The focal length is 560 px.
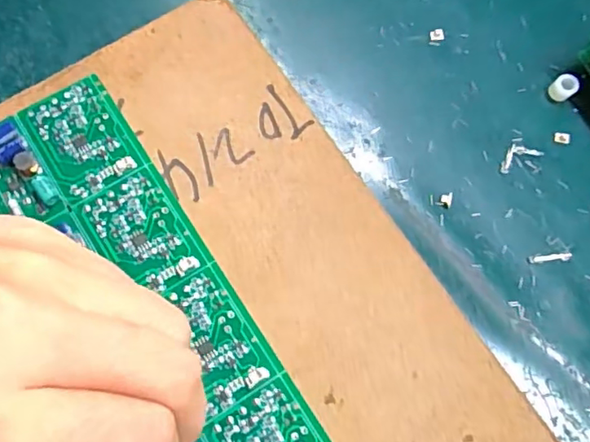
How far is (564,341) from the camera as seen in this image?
0.765 feet

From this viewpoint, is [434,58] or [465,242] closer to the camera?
[465,242]

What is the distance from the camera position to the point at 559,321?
235mm

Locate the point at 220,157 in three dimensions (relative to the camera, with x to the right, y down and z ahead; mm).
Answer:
(-30, -25, 223)

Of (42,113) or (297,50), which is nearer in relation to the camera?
(42,113)

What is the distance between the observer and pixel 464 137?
0.255 meters

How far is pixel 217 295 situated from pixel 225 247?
0.076 feet

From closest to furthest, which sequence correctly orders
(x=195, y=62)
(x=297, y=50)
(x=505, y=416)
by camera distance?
(x=505, y=416) → (x=195, y=62) → (x=297, y=50)

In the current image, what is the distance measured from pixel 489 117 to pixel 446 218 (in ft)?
0.174

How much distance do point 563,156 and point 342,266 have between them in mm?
117

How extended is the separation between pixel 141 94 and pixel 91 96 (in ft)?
0.072

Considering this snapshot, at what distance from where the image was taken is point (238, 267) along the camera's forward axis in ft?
0.695

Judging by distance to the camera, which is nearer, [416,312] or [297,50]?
[416,312]

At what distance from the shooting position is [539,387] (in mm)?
226

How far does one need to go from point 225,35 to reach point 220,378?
143 mm

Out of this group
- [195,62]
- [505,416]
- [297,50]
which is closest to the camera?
[505,416]

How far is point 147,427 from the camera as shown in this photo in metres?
0.130

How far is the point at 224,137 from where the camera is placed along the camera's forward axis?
0.743 feet

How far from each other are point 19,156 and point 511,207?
0.198 m

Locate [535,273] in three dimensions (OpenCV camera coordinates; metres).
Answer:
(0.097, 0.022, 0.240)

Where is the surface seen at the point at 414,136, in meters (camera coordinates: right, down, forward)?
(0.052, -0.037, 0.254)

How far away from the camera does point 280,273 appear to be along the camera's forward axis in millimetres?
213

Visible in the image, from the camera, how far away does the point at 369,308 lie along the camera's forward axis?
0.210 m
